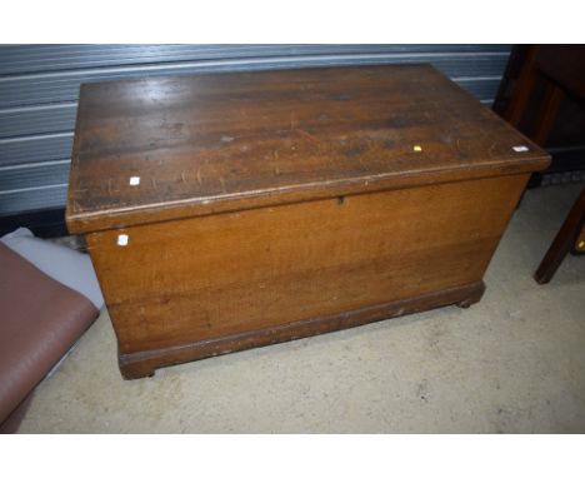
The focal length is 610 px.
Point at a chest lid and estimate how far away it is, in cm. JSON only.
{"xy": [276, 140], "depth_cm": 127.8}
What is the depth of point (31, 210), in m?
1.74
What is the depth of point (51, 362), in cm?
140.8
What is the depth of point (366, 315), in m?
1.49
